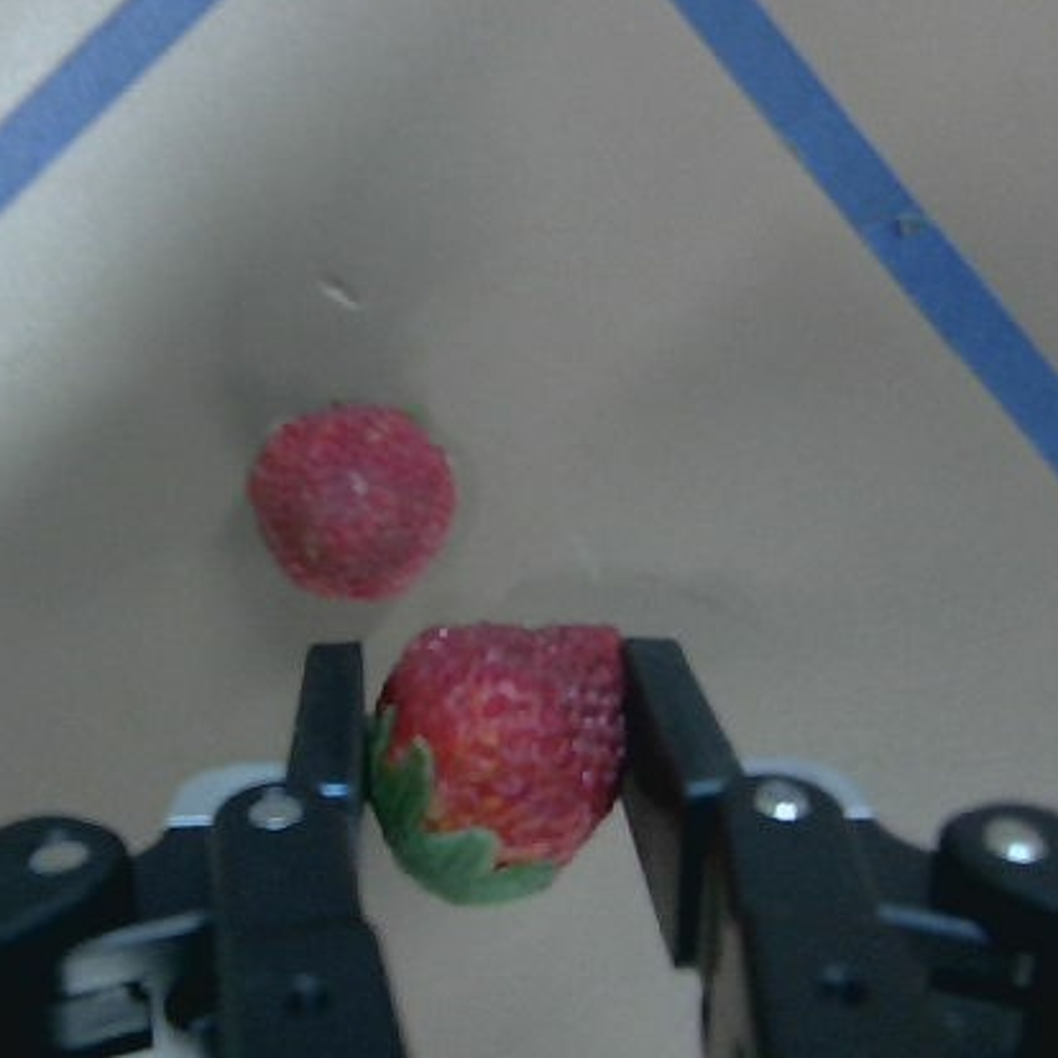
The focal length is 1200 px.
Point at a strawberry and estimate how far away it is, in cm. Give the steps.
Location: (494, 770)
Edge pixels: (495, 624), (495, 900)
Span in the image = 900 - 624 = 276 px
True span ~ 3.1 cm
Depth = focal length * true span / span in the image = 1200 * 3.1 / 276 = 13.5 cm
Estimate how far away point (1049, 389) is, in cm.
19.0
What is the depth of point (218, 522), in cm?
20.2
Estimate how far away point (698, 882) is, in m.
0.125
